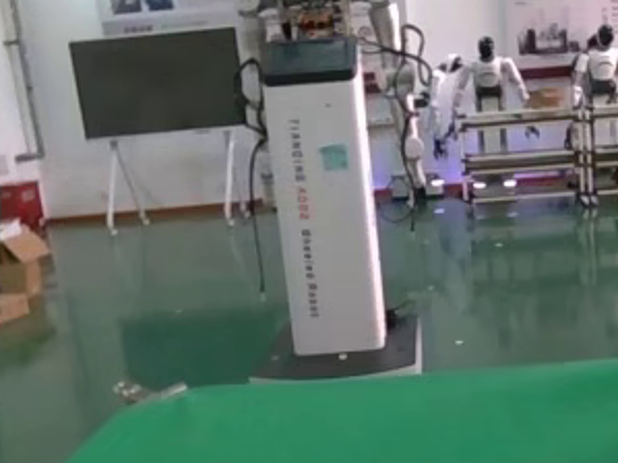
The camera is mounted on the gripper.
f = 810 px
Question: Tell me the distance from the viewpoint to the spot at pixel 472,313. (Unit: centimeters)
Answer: 366.9 cm

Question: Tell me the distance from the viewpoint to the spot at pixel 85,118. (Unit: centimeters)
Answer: 712.7 cm

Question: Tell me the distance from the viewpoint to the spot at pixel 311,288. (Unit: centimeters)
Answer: 281.1 cm

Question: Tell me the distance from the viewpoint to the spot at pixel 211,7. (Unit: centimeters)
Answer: 699.2 cm

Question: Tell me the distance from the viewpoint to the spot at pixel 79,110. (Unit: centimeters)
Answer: 724.7 cm

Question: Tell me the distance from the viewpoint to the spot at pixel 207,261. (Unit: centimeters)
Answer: 549.9 cm

